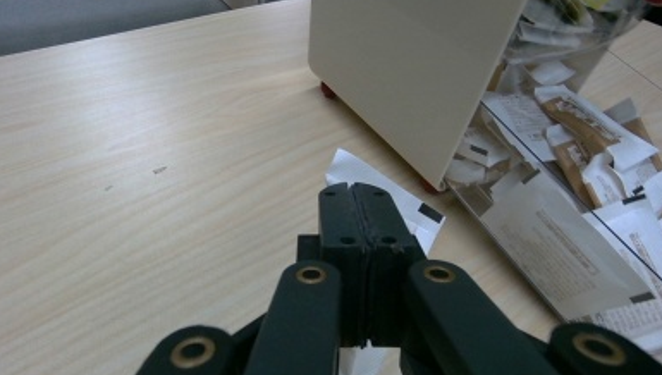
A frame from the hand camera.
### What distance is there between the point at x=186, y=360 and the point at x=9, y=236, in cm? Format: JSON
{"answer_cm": 22.0}

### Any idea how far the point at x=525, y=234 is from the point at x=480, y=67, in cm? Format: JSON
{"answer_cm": 8.7}

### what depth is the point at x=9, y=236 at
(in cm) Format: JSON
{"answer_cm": 20.4}

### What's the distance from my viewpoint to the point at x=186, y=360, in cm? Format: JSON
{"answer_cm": 5.3}

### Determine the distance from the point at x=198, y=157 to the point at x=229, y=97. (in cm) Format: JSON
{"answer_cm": 7.3}

